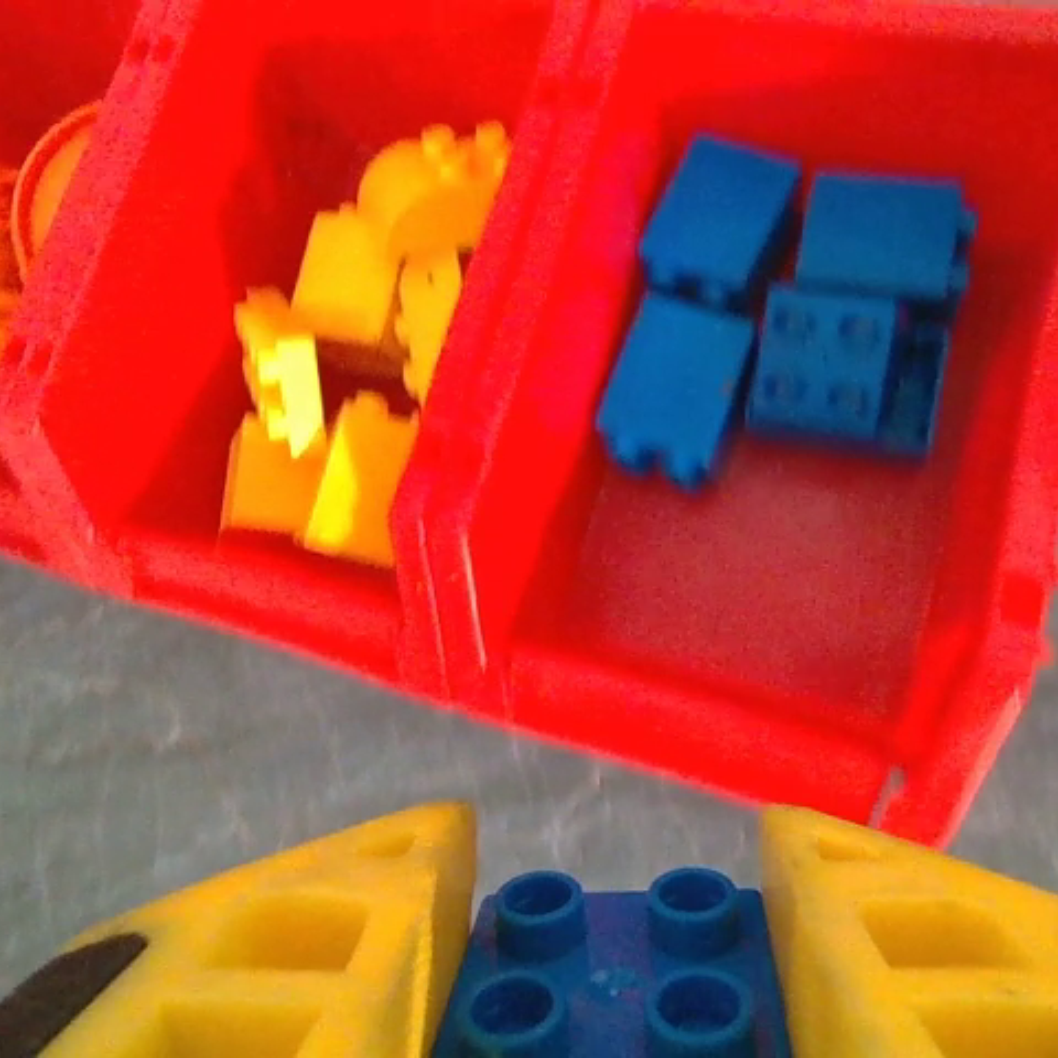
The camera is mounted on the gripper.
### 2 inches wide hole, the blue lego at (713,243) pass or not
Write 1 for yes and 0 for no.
1

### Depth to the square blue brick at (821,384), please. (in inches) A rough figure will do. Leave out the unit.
8

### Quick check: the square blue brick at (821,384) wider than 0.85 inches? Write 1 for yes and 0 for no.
1

